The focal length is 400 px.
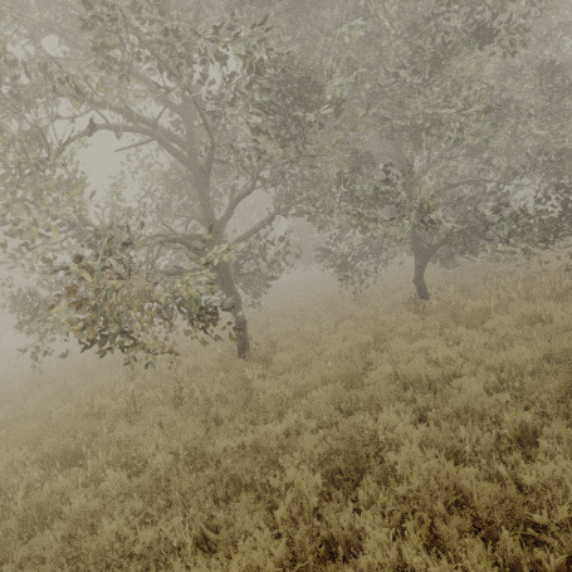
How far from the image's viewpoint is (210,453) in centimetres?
573

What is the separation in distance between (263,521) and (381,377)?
3.67m

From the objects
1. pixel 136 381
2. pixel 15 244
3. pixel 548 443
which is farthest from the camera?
pixel 15 244

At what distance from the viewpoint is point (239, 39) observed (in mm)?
6043

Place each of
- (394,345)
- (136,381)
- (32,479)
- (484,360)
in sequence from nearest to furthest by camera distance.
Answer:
(32,479)
(484,360)
(394,345)
(136,381)

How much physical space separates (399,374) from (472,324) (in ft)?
10.6

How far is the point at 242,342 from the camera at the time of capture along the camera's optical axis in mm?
10834

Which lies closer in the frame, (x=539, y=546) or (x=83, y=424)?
(x=539, y=546)

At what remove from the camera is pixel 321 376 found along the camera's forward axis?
8.54 metres

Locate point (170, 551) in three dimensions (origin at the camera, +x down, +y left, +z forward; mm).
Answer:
(2697, 1193, 4074)

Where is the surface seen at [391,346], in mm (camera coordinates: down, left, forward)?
(1367, -2357, 9430)

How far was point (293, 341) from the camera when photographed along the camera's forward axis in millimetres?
12099

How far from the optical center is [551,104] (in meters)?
11.0

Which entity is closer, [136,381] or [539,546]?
[539,546]

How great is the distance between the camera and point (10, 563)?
4031 mm

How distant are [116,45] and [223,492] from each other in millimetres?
7103

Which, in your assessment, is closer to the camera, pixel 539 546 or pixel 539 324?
pixel 539 546

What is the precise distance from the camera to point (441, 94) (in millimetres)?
8868

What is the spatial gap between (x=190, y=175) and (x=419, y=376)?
831cm

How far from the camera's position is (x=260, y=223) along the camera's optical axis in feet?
37.3

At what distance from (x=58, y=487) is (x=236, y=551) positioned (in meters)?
3.32

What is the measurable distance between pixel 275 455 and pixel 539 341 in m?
5.21

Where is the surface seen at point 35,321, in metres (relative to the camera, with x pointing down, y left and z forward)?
(0.91, 6.46, 9.87)
